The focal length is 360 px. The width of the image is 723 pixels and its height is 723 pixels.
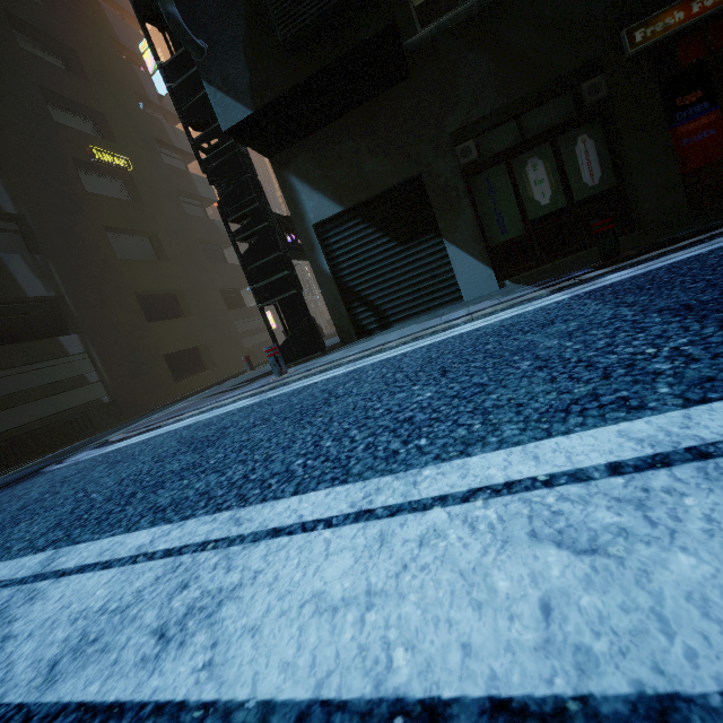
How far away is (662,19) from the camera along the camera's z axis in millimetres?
5246

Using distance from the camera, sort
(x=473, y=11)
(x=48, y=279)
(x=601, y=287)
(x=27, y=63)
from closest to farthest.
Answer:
(x=601, y=287) < (x=473, y=11) < (x=48, y=279) < (x=27, y=63)

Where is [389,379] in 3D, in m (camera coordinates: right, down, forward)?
(0.22, 0.14, 2.92)

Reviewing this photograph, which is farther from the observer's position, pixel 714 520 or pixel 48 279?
pixel 48 279

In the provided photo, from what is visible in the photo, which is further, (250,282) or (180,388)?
(180,388)

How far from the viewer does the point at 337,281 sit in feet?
24.7

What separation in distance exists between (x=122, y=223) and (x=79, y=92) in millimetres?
6434

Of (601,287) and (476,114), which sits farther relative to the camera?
(476,114)

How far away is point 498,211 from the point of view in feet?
22.1

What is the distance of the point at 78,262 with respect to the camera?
1413 centimetres

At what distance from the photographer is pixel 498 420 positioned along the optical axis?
1.41m

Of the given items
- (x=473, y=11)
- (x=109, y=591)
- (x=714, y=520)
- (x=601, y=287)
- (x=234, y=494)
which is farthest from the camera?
(x=473, y=11)

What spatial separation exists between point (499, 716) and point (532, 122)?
7.85 metres

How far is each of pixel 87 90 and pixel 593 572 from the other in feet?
82.4

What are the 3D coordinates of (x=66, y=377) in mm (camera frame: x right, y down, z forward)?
(-10208, 566, 12492)

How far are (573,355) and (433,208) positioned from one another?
5599 millimetres

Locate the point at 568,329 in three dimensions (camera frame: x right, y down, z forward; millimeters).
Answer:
(1336, -208, 2330)

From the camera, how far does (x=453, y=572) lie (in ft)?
2.53

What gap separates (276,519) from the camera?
131 centimetres

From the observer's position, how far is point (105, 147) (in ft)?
56.2

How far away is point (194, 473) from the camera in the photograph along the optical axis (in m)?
2.34

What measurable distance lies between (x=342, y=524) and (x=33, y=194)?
18419mm

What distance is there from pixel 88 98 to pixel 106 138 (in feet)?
5.30
